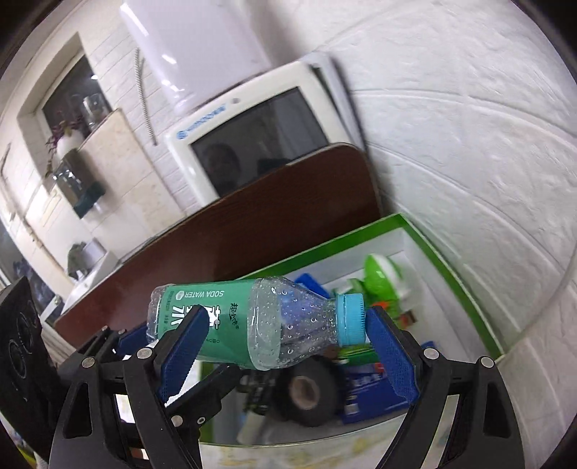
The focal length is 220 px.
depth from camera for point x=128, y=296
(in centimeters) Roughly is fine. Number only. 29
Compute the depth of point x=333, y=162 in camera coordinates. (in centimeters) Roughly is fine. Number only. 23
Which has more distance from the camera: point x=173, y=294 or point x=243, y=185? point x=243, y=185
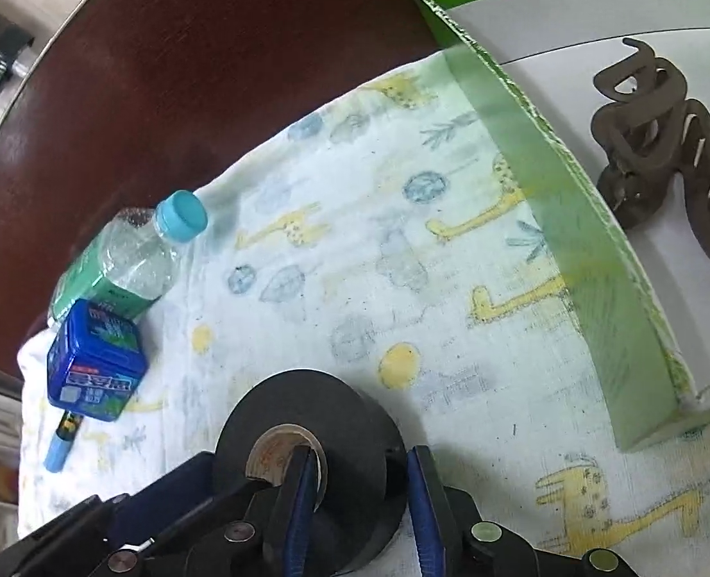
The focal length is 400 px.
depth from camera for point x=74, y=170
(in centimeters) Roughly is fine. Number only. 20
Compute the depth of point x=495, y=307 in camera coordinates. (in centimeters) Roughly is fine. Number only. 13
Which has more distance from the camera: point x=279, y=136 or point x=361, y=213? point x=279, y=136
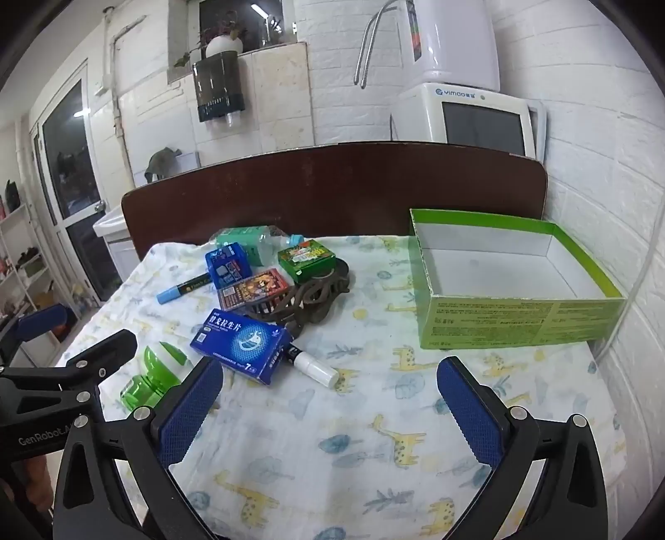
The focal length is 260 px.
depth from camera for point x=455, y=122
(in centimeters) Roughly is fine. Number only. 31
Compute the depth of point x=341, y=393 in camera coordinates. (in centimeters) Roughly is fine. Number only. 20
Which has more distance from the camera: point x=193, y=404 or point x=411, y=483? point x=411, y=483
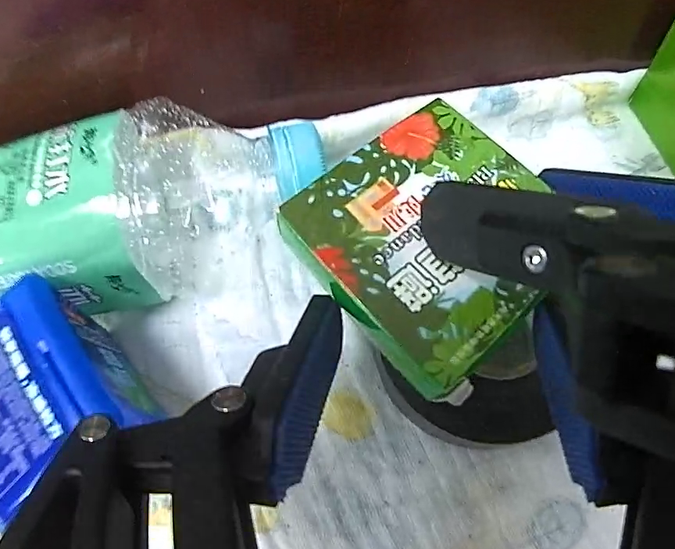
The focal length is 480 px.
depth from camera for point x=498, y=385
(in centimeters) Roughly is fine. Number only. 13
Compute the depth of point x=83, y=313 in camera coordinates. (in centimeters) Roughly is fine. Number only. 13
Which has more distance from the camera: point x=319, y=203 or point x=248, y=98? point x=248, y=98
